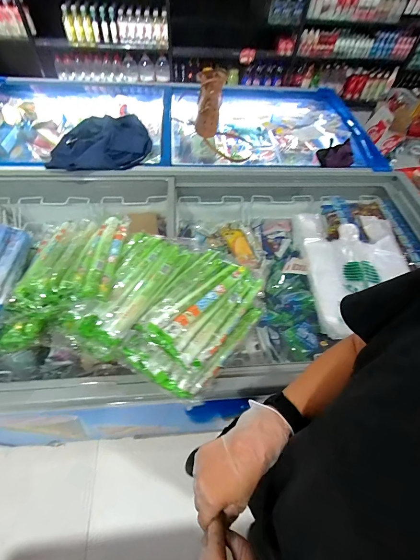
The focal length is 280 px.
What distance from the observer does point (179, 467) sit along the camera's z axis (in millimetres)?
1192

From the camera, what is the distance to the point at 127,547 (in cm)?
104.0

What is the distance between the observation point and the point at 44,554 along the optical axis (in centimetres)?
100.1

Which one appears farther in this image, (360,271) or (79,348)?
(360,271)

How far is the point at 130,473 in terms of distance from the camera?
1.14 metres

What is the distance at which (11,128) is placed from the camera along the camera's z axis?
1.31 metres

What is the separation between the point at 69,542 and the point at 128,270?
1120mm

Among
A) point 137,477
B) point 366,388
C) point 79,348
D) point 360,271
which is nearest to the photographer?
point 366,388

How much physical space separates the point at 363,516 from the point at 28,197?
1.21m

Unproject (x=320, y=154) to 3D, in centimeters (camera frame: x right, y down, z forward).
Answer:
(48.1, -55.0, 121.6)

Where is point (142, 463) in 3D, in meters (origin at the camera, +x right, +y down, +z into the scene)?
(-0.280, 0.764, 1.157)

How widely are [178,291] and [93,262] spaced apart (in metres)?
0.19

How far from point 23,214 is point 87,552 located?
4.154 ft

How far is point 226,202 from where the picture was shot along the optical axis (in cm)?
109.0

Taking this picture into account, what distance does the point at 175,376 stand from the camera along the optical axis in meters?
0.54

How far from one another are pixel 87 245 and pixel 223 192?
1.955ft

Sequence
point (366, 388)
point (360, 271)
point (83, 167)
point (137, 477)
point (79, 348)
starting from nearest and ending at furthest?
1. point (366, 388)
2. point (79, 348)
3. point (360, 271)
4. point (83, 167)
5. point (137, 477)

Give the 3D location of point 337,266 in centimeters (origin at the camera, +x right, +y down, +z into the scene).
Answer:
(38.1, -3.9, 83.2)

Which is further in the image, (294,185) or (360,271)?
(294,185)

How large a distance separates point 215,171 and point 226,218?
0.18m

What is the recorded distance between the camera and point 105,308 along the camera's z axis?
22.50 inches

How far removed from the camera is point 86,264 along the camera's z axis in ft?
1.96

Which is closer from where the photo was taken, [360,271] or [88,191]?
[360,271]
